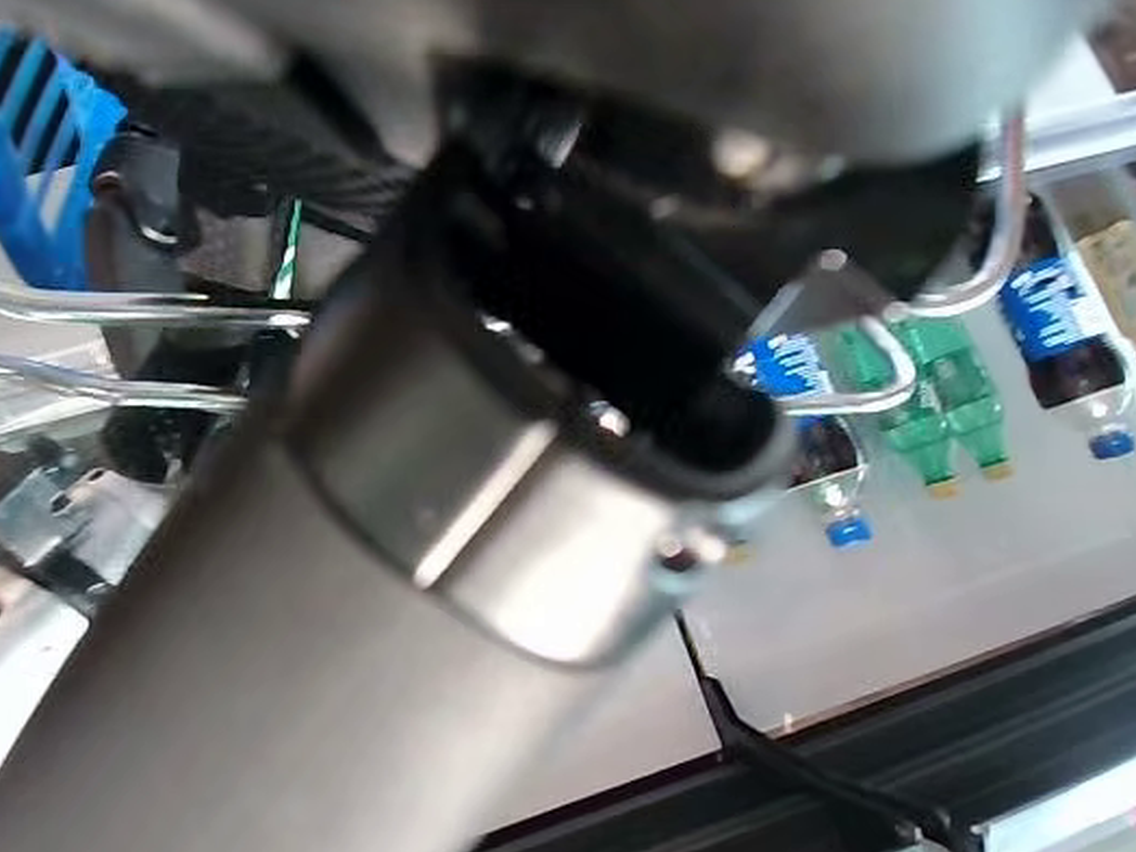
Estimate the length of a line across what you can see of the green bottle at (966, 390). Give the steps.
Actual span ≈ 6.0 cm
Edges: (939, 406), (990, 377)
Span in the image = √((990 − 939)² + (406 − 377)²) = 59 px
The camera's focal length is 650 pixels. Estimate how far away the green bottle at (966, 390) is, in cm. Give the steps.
Depth = focal length × actual span ÷ span in the image = 650 × 6.0 ÷ 59 = 66.1 cm
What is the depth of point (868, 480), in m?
0.69
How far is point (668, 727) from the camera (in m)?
0.64
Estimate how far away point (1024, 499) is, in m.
0.69
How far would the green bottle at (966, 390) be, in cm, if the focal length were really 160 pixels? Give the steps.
Depth = focal length × actual span ÷ span in the image = 160 × 6.0 ÷ 59 = 16.3 cm
